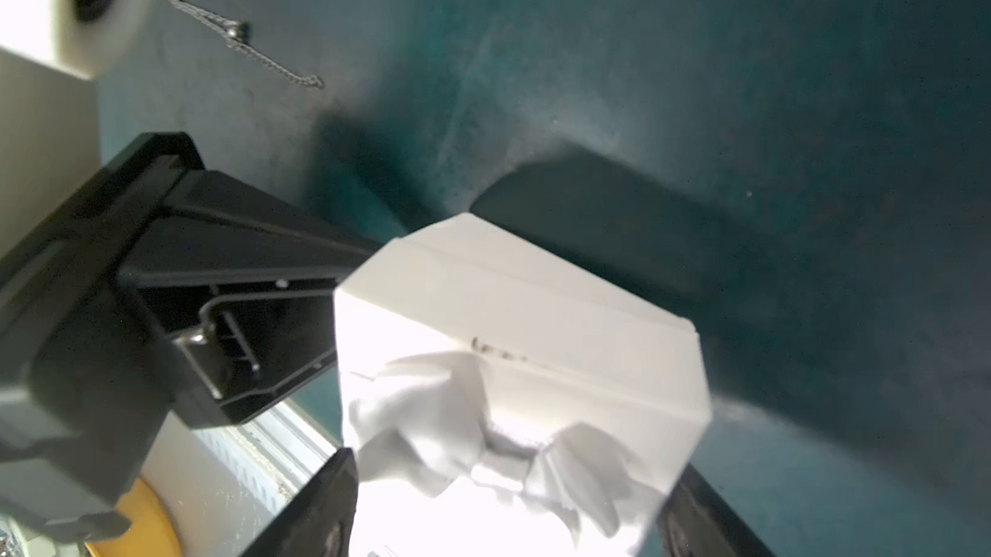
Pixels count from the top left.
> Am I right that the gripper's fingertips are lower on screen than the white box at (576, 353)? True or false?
True
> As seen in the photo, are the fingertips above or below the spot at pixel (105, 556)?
Above
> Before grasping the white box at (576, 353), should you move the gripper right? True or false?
True
